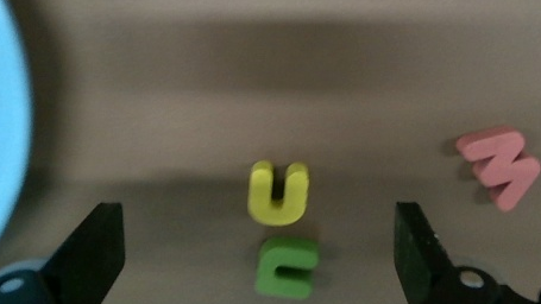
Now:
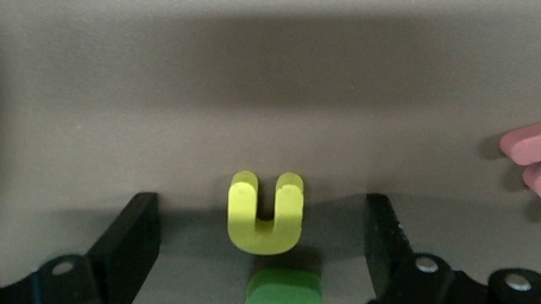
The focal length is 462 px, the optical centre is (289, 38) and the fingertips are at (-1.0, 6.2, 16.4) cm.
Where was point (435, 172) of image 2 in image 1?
[408, 164]
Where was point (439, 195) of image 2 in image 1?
[410, 181]
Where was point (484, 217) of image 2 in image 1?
[443, 200]
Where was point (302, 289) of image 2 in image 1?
[304, 252]
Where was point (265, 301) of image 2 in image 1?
[274, 261]
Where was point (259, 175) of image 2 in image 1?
[274, 161]
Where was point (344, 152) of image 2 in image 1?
[339, 146]
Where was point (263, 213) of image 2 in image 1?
[276, 192]
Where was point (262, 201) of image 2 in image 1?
[275, 182]
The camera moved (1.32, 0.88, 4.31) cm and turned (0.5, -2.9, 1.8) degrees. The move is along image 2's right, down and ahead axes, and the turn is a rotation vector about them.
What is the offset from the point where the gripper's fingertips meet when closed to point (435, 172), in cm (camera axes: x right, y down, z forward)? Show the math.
In image 1: (408, 164)
Lens distortion: small
Without the rotation = (408, 164) rotated by (-0.5, 2.9, -1.8) degrees = (438, 166)
Disparity in y = 166 − 172 = -6 px, too small to triangulate
Depth ≈ 14.5 cm
Right of the camera = (x − centre x) × depth ÷ focal length = (435 − 289) × 14.5 ÷ 462 = 4.6 cm
Down from the camera = (y − centre y) × depth ÷ focal length = (172 − 38) × 14.5 ÷ 462 = 4.2 cm
Offset = (right, down, depth) − fingertips = (4.6, 4.2, 14.5) − (-1.0, 6.2, 16.4) = (5.6, -2.0, -1.9) cm
Between the fingers? no
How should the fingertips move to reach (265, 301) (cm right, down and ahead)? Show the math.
In image 1: (274, 261)
Lens distortion: small
Without the rotation = (274, 261) rotated by (-0.5, 2.9, -1.8) degrees = (304, 266)
Disparity in x = 304 − 265 = 39 px
Pixels from centre = 304 − 289 = 15 px
Depth = (focal length × move right − pixels from centre × move ahead) ÷ disparity = (462 × 1.32 − 15 × 4.31) ÷ 39 = (609.84 − 64.65) ÷ 39 = 545.19 ÷ 39 = 14.0 cm
Right of the camera = (x − centre x) × depth ÷ focal length = (265 − 289) × 14.0 ÷ 462 = -0.7 cm
Down from the camera = (y − centre y) × depth ÷ focal length = (301 − 38) × 14.0 ÷ 462 = 8.0 cm
Offset = (right, down, depth) − fingertips = (-0.7, 8.0, 14.0) − (-1.0, 6.2, 16.4) = (0.3, 1.8, -2.4) cm
Between the fingers? maybe
